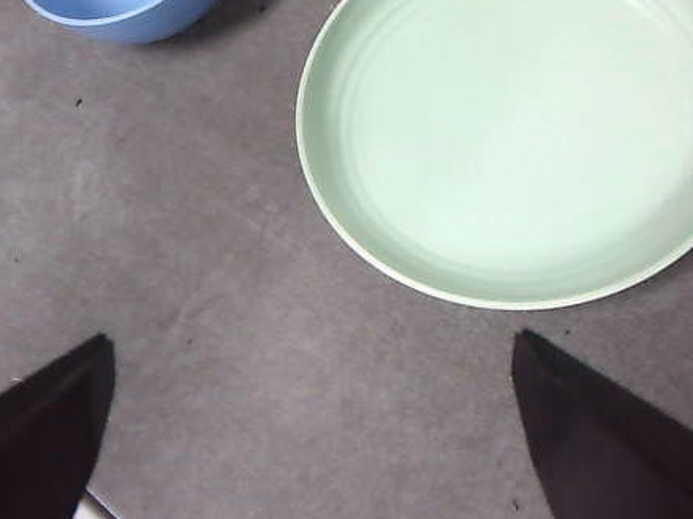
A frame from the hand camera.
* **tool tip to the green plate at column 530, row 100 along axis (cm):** 23.0
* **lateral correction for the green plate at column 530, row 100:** right
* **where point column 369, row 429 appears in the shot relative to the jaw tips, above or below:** below
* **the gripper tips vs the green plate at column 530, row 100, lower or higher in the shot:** lower
